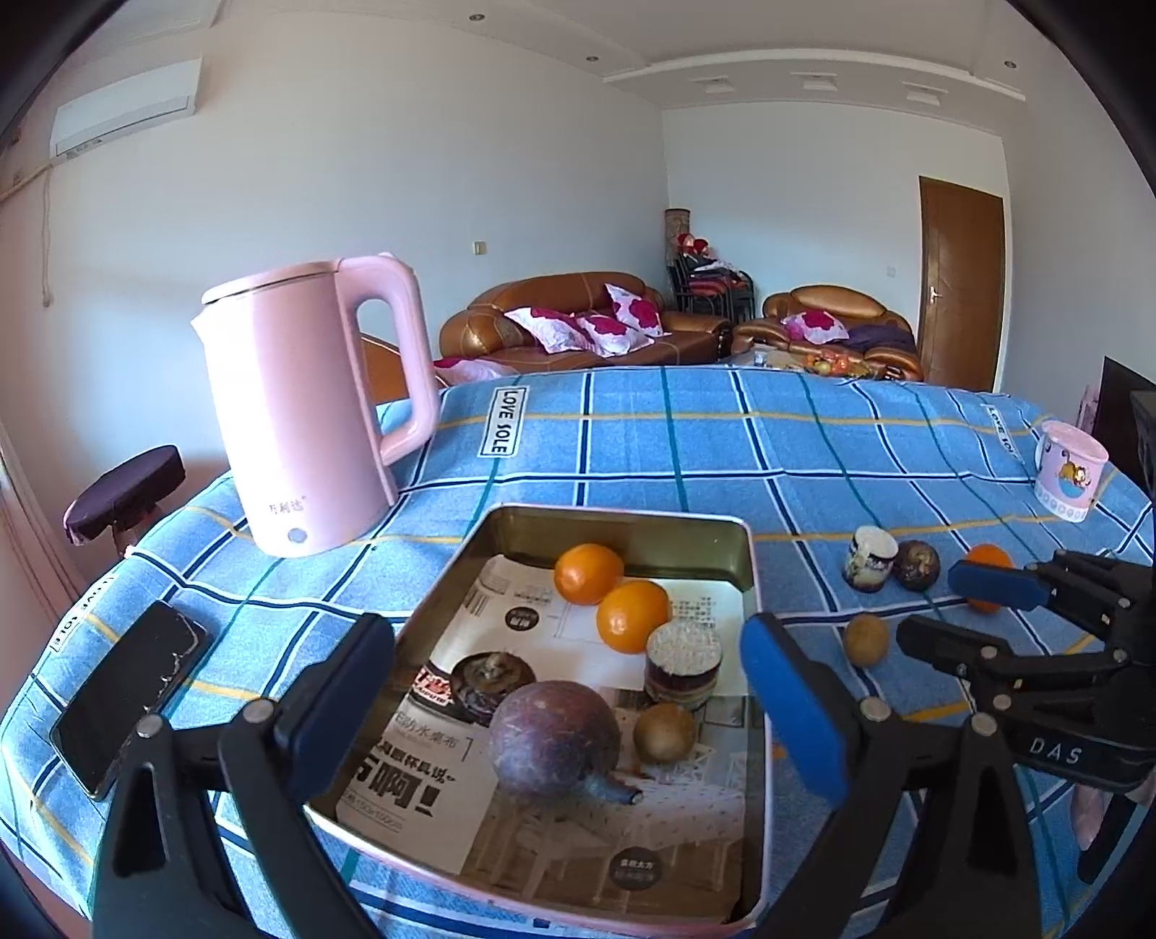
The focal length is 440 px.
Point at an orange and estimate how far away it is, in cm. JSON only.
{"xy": [636, 607], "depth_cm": 19.9}
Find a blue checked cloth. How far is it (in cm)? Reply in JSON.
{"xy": [796, 454], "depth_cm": 35.6}
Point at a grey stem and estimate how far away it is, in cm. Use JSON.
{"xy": [596, 784], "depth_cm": 12.3}
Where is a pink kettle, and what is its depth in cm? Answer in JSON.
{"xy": [311, 458], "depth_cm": 28.3}
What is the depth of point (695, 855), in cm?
11.6
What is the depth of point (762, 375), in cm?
42.8
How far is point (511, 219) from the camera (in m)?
2.54
